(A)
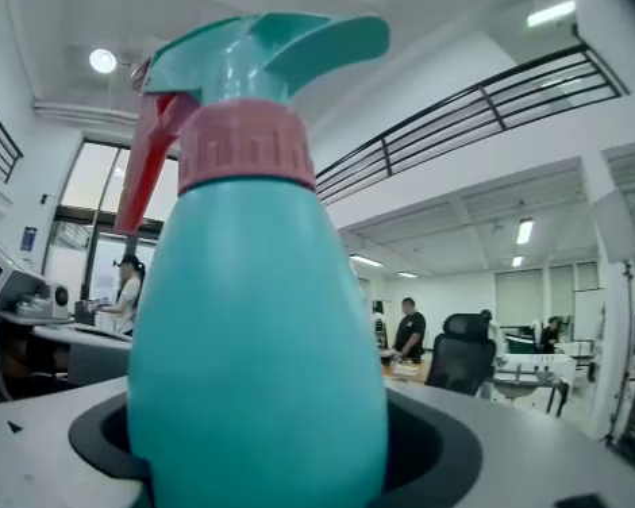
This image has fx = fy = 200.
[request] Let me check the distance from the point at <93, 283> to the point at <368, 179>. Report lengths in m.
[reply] 4.9 m
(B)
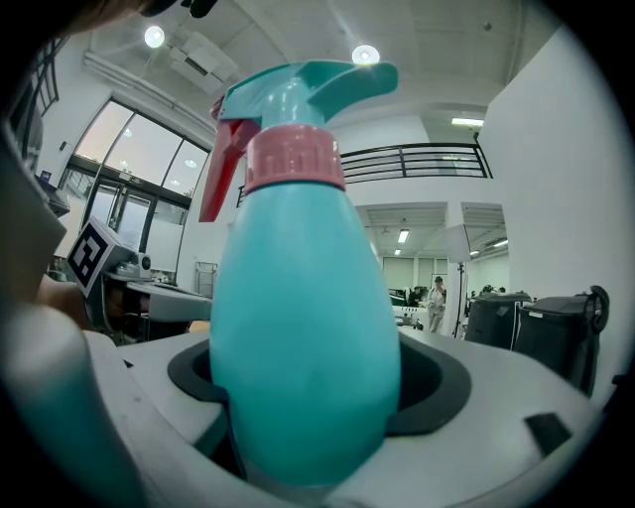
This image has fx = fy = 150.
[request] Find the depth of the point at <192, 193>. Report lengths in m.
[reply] 3.2 m
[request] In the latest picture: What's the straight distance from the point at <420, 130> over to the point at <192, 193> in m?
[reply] 5.6 m
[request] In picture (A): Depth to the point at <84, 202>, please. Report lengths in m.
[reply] 2.2 m
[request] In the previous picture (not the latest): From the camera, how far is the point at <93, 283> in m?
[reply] 2.2 m
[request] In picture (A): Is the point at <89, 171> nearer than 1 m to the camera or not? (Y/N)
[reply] N
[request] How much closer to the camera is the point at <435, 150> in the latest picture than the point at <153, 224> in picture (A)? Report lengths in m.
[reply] 1.2 m
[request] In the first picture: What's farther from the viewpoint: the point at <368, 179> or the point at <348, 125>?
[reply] The point at <348, 125>
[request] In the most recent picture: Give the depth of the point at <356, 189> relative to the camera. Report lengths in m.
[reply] 2.3 m
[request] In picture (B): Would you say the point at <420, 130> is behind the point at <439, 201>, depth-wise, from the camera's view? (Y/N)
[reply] Y
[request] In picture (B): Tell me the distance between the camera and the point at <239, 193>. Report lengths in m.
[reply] 4.2 m
